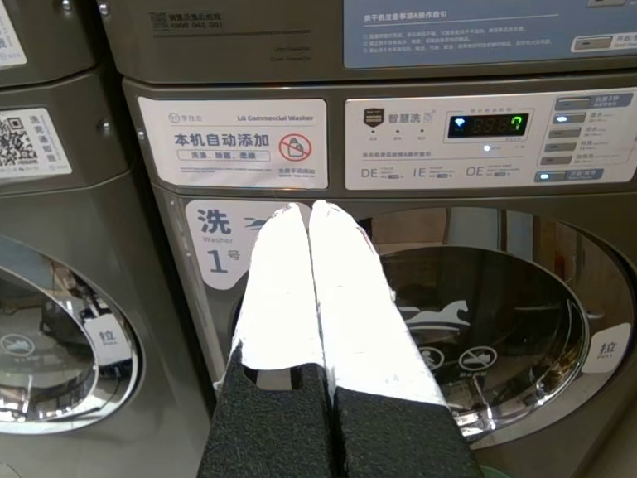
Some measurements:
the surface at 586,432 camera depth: 91 centimetres.
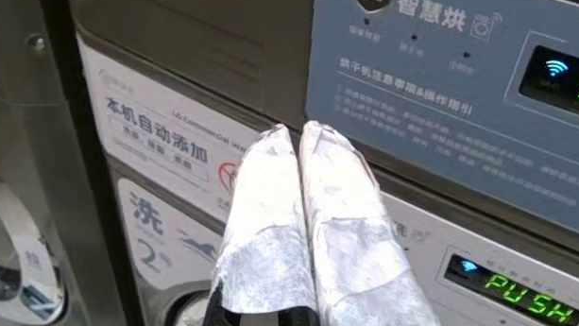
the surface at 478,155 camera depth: 29 centimetres.
